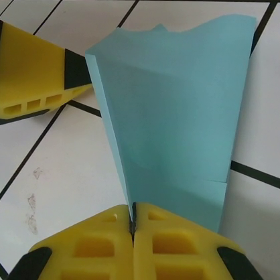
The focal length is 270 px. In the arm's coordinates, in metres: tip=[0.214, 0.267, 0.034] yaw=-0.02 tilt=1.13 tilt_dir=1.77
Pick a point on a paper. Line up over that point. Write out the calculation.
Paper: at (175, 106)
Going straight down, the gripper lands at: (159, 235)
Error right in the picture ≈ 0.016 m
Error up in the picture ≈ 0.060 m
Picture right, in the arm's axes = (cos(yaw), sin(yaw)) = (cos(-0.02), sin(-0.02)) = (1.000, -0.020)
Picture up, in the arm's axes = (-sin(yaw), cos(yaw)) = (0.020, 1.000)
Move = error right × picture right + error up × picture up = 0.016 × (1.000, -0.020) + 0.060 × (0.020, 1.000) = (0.017, 0.060) m
Goal = tip + move = (0.214, 0.267) + (0.017, 0.060) = (0.231, 0.327) m
Length of the move = √(0.017² + 0.060²) = 0.062 m
Already lined up (within 0.02 m)? 0.062 ≥ 0.02, so no
